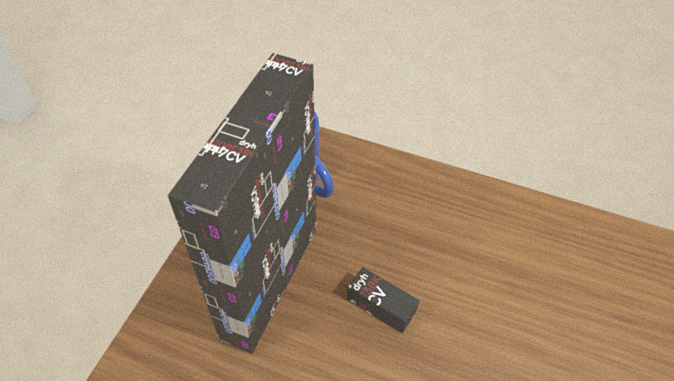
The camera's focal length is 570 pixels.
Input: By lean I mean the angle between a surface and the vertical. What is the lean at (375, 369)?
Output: 90°
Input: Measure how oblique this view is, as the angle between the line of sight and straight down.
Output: 38°
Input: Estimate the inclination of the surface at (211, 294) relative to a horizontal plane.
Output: 90°
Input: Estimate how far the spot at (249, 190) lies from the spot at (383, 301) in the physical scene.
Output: 19.6 cm
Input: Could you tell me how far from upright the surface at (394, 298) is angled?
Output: 90°
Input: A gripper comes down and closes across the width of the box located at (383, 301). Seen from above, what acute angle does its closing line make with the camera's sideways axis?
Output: 57°
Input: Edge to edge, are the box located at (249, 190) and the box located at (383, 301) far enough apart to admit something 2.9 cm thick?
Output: yes
